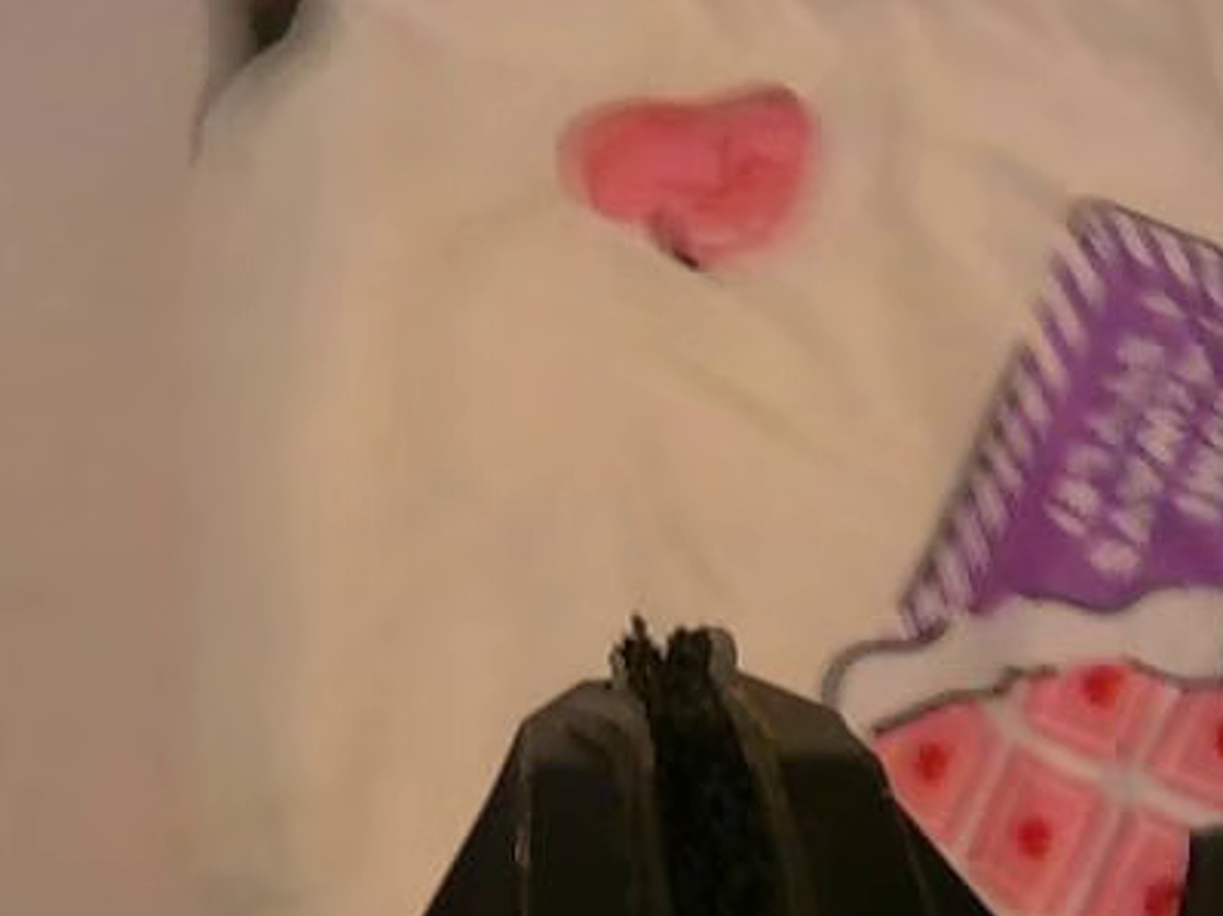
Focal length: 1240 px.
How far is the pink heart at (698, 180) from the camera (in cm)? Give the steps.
Actual span ~ 6.2 cm
Edge pixels: (581, 193), (809, 168)
Span in the image = sqrt((809 - 581)**2 + (193 - 168)**2) = 229 px
Distance = focal length * actual span / span in the image = 1240 * 6.2 / 229 = 33.6 cm
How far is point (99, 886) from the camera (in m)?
0.34
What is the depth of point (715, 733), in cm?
8.1
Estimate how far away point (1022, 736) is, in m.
0.26
